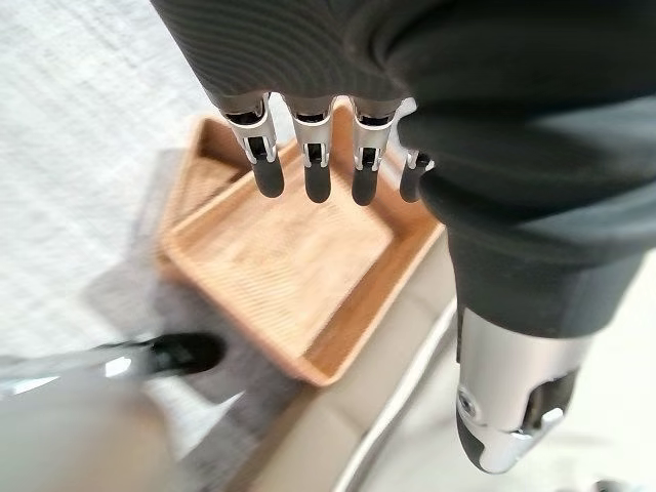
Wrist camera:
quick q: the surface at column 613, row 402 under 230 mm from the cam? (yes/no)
no
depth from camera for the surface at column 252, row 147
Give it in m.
0.141 m
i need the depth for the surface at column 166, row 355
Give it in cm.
49.6 cm
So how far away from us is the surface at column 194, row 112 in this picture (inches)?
24.2 in
